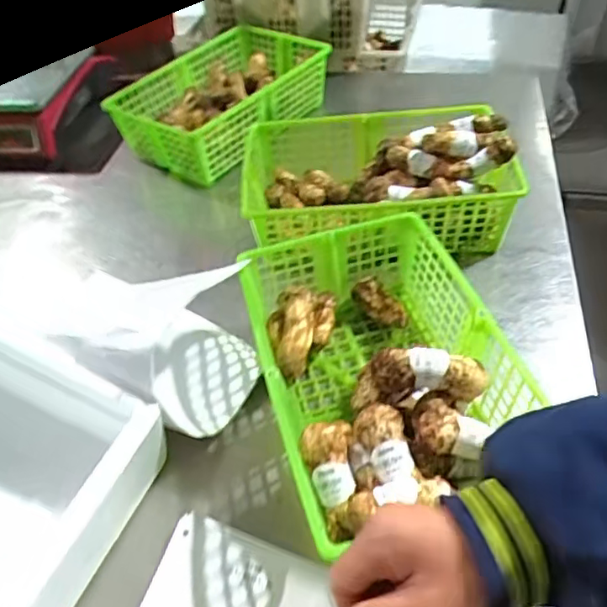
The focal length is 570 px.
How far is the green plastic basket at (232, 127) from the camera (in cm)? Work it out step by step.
Endpoints: (139, 158), (328, 44)
Actual size ≈ 36.8 cm
Size in pixels = sqrt((328 - 139)^2 + (158 - 44)^2) = 221 px
Depth = focal length * actual size / size in pixels = 570 * 36.8 / 221 = 94.9 cm
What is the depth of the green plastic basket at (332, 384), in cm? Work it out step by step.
Endpoints: (415, 215), (328, 562)
Actual size ≈ 35.9 cm
Size in pixels = sqrt((415 - 328)^2 + (562 - 215)^2) = 358 px
Depth = focal length * actual size / size in pixels = 570 * 35.9 / 358 = 57.2 cm
